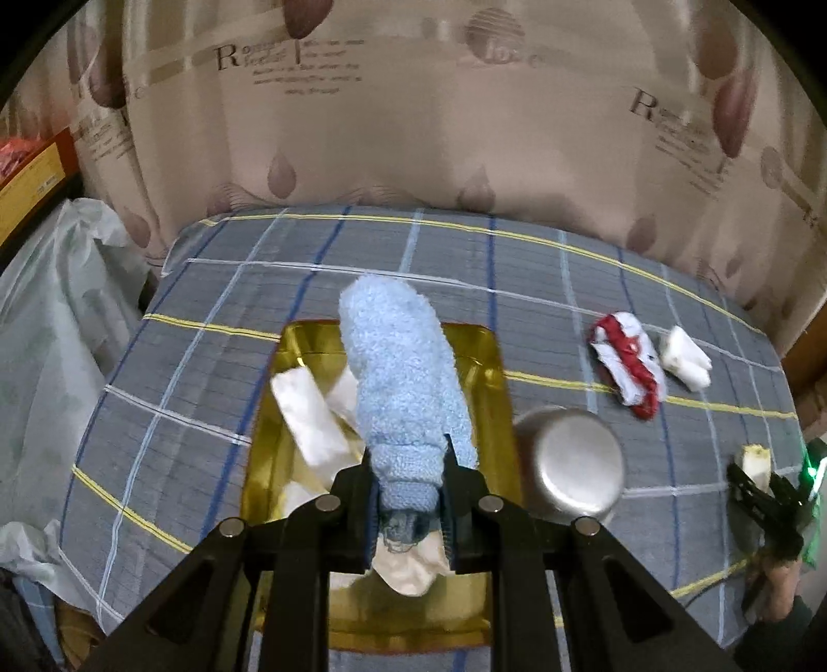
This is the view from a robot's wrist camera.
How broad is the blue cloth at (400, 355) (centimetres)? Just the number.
4.0
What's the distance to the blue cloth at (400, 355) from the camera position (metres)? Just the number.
0.116
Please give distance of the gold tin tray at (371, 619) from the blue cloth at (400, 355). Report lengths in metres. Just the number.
0.188
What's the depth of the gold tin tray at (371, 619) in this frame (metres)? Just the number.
0.162
